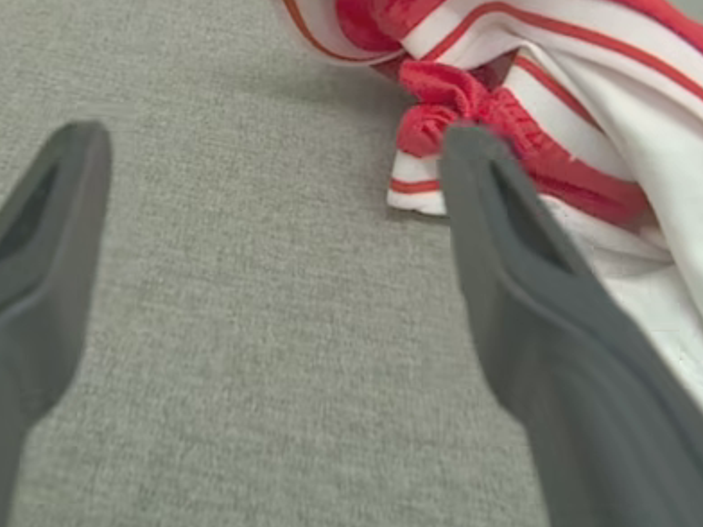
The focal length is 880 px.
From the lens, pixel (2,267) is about 83 millimeters away.
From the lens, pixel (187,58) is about 297 millimeters away.
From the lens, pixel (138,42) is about 298 millimeters away.
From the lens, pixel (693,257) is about 233 millimeters away.
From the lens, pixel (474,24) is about 261 millimeters away.
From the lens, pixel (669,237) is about 235 millimeters away.
